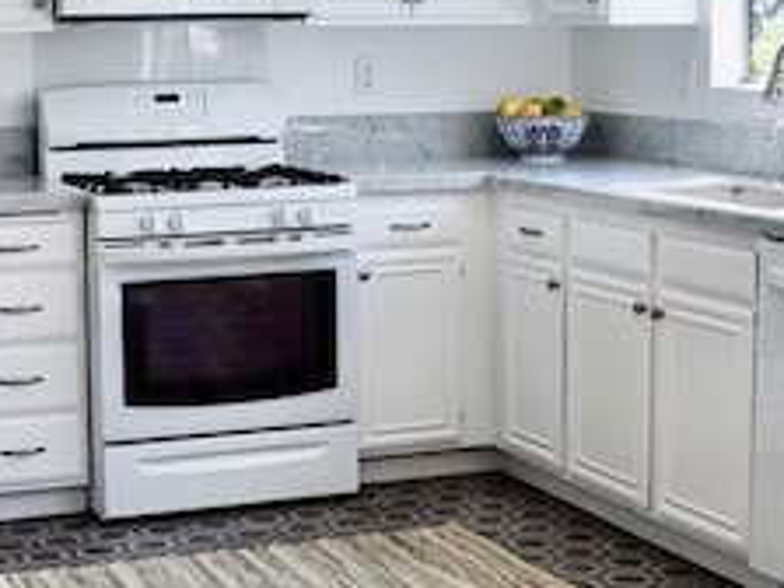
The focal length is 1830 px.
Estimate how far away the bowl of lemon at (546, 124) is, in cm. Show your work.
Edge pixels: (494, 124), (588, 124)
True size ≈ 29.4 cm
Size in the image = 588 − 494 = 94 px
Depth = focal length × true size ÷ size in the image = 1830 × 29.4 ÷ 94 = 572.4 cm
